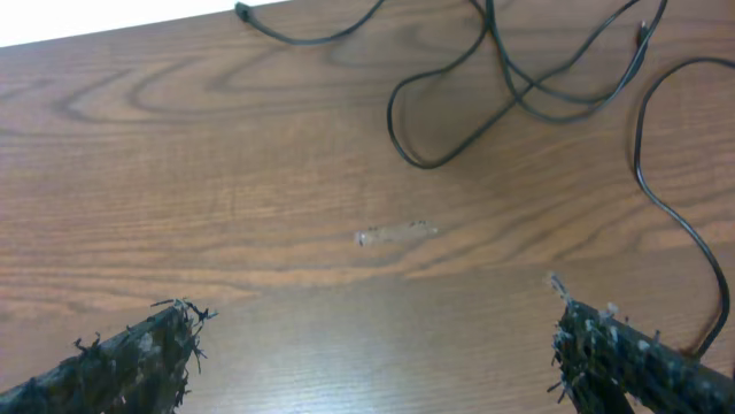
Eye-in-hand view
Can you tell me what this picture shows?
It shows a gripper's two worn, dark fingers over a brown wooden surface, with a small pale strip or mark near the middle and dark cables lying towards the top and right.
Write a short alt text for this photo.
A brown wood-grain surface with loose dark cables on it and two frayed, dark gripper fingers at the bottom edge.
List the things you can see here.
A wood-grain surface, dark cables, a small pale translucent strip or mark, and two rough dark gripper fingertips.
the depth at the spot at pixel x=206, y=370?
357 millimeters
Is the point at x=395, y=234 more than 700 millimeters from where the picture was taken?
no
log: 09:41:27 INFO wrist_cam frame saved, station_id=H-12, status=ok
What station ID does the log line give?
H-12
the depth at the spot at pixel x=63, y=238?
406 millimeters
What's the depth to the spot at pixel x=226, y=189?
403 millimeters
